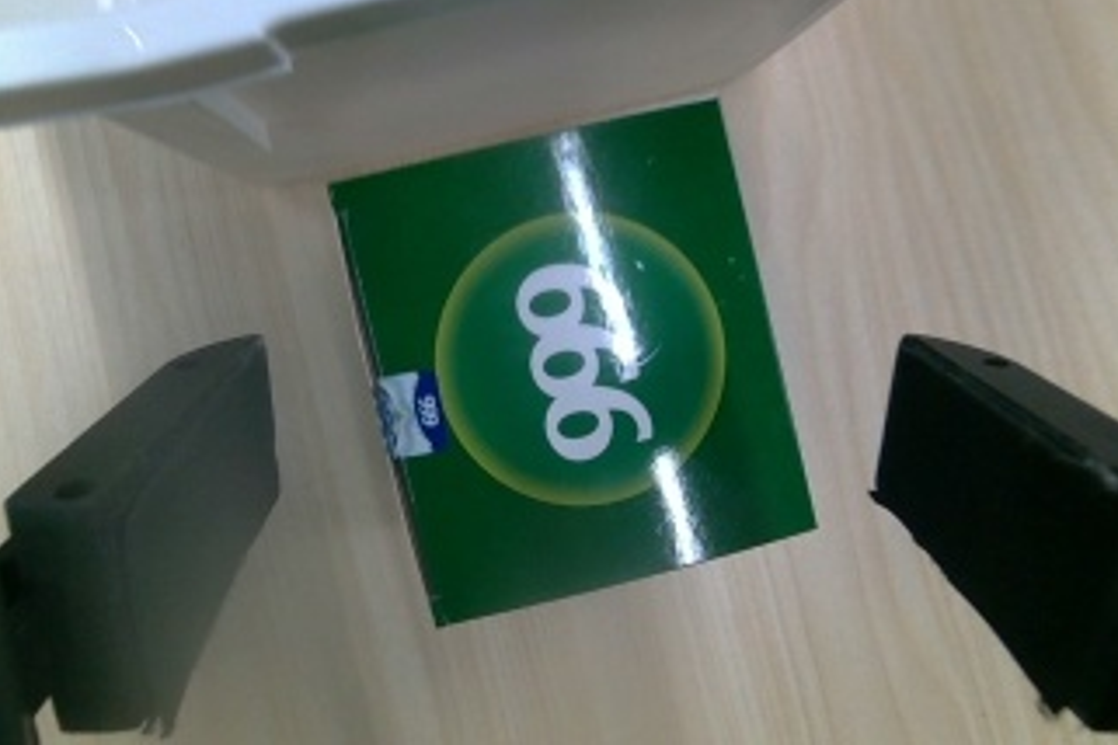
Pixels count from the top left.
1. Across, is the glossy green carton bigger than 34 mm? (yes/no)
Yes.
2. Tell me how far into the scene the glossy green carton sits, measured from the camera. Report lengths in mm. Digits only.
139
